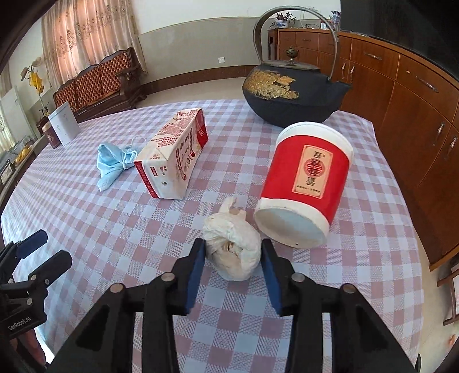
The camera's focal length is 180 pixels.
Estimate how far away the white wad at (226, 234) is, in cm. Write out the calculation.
Real size ≈ 4.5 cm
Edges: (211, 214), (253, 271)
Size in pixels = sqrt((253 - 211)^2 + (271 - 214)^2) = 71 px
Distance = focal length * real size / size in pixels = 180 * 4.5 / 71 = 11.4 cm
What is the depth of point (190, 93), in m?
1.802
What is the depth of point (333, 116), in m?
0.269
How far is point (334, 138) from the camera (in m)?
0.111
